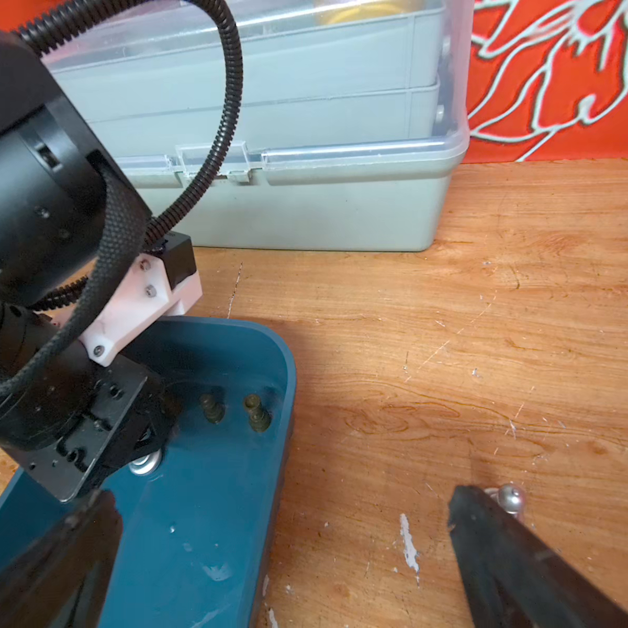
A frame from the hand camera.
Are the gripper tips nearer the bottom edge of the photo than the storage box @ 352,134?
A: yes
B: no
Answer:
A
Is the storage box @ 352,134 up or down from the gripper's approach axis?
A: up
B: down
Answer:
A
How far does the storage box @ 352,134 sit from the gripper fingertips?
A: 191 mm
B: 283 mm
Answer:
B
